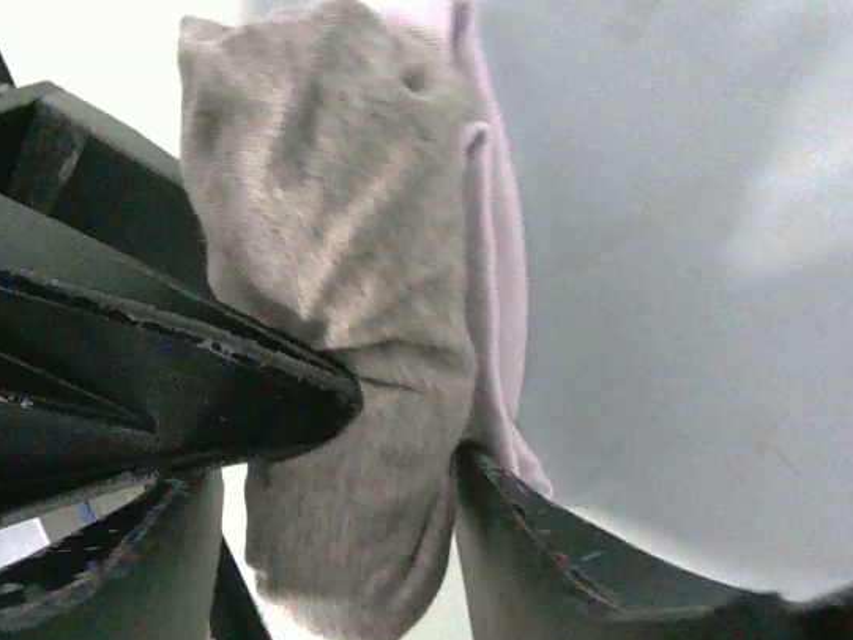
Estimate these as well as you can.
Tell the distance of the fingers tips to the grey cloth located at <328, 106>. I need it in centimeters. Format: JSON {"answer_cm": 7.3}
